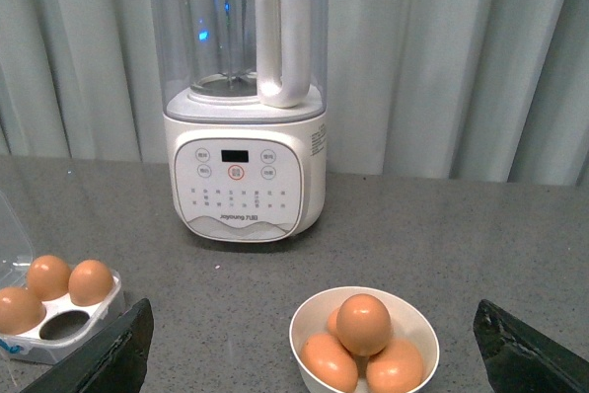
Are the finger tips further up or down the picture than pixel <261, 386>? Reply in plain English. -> The finger tips are further up in the picture.
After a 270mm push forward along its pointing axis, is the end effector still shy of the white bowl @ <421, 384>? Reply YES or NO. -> NO
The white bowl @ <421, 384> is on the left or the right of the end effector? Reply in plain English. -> The white bowl @ <421, 384> is positioned to the gripper's right.
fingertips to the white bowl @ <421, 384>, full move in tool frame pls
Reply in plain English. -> The fingertips will meet the white bowl @ <421, 384> after a gripper-frame move of 99mm to the right, 176mm down and 112mm forward.
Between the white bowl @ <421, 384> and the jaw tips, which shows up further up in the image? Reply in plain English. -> The jaw tips are further up in the image.
